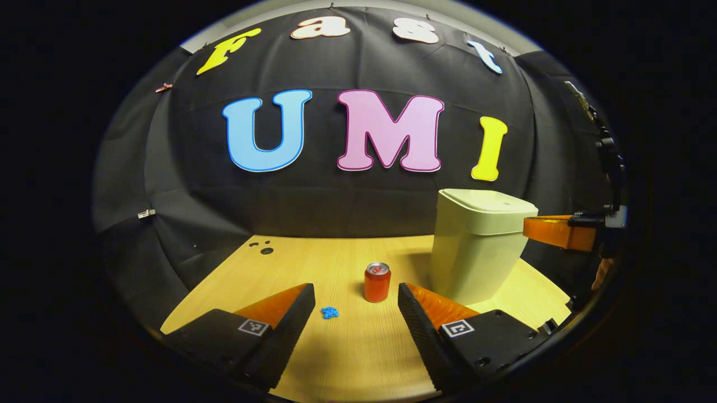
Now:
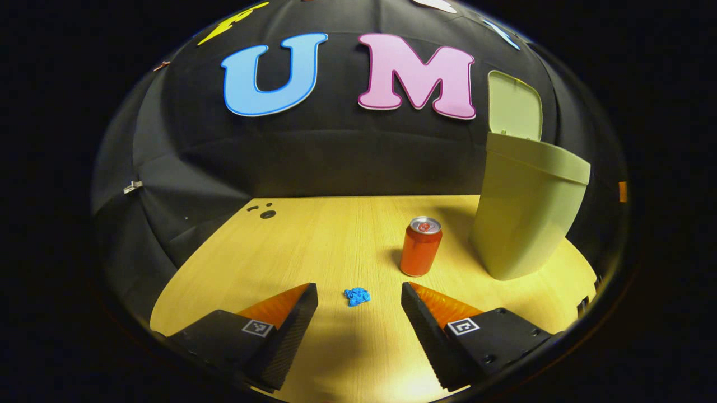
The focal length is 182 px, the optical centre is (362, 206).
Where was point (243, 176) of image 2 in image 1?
[245, 216]
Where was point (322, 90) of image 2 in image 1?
[309, 151]
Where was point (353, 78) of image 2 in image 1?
[333, 142]
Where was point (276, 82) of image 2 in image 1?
[271, 142]
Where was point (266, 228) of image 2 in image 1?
[265, 262]
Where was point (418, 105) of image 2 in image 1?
[387, 164]
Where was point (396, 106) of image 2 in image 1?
[368, 167]
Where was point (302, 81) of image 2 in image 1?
[292, 143]
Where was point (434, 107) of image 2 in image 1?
[401, 164]
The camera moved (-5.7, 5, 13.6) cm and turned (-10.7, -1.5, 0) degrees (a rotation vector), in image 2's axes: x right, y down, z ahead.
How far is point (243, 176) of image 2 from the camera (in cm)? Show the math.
Match in image 1: (245, 216)
Lens distortion: too large to triangulate
Estimated depth ~ 55.1 cm
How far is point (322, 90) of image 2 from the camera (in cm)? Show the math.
Match in image 1: (309, 151)
Lens distortion: too large to triangulate
Estimated depth ~ 38.9 cm
